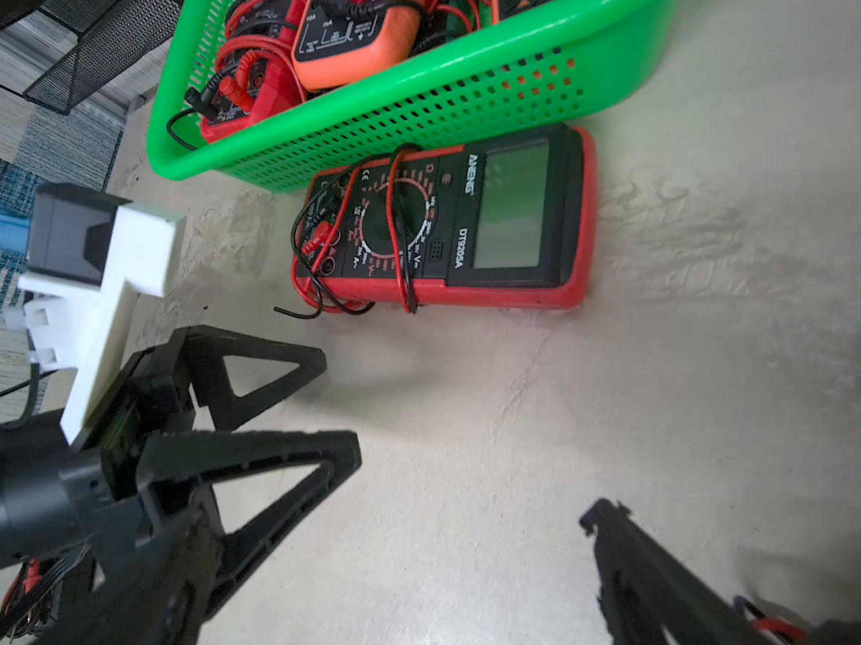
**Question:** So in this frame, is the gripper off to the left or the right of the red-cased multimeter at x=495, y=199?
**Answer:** left

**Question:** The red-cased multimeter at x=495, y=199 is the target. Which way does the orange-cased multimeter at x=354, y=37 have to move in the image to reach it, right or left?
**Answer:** right

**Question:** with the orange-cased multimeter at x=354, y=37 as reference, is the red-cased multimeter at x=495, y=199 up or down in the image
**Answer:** down

